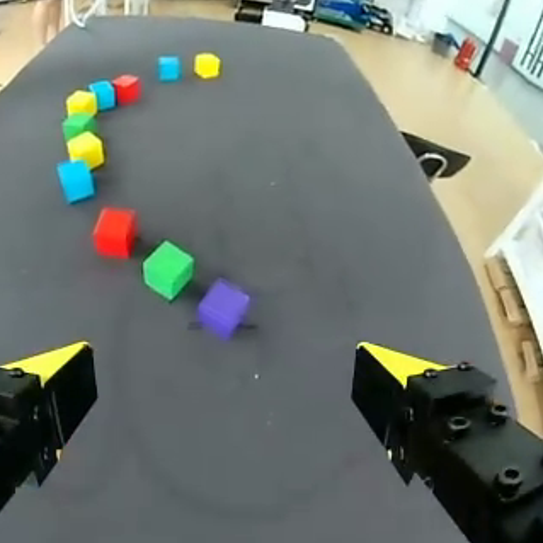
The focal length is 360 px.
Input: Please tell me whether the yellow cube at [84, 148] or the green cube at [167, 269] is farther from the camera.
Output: The yellow cube.
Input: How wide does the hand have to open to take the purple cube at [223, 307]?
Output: 1.3 inches.
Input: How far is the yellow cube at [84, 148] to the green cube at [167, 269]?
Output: 7.4 inches.
